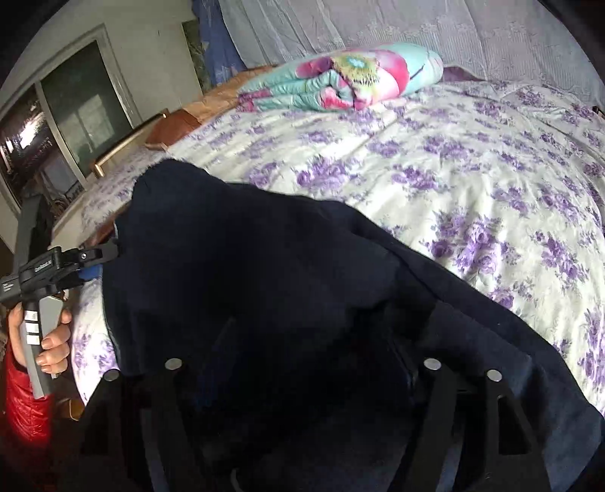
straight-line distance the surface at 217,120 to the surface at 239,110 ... 59 millimetres.
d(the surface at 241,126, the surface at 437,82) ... 451 millimetres.
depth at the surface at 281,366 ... 87 millimetres.
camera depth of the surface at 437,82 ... 354 millimetres.
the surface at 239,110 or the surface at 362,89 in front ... The surface at 362,89.
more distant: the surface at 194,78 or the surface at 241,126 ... The surface at 194,78.
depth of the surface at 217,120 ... 426 millimetres.
